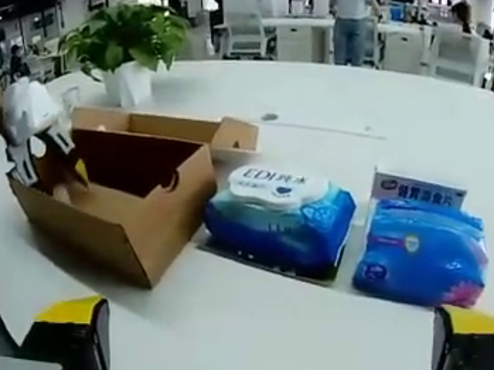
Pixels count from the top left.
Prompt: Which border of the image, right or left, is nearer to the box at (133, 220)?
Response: left

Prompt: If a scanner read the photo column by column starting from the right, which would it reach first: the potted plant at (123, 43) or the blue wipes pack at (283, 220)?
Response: the blue wipes pack

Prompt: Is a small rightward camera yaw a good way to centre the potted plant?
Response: no

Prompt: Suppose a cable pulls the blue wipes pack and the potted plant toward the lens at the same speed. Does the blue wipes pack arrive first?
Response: yes

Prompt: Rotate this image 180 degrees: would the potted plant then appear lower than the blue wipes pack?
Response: yes

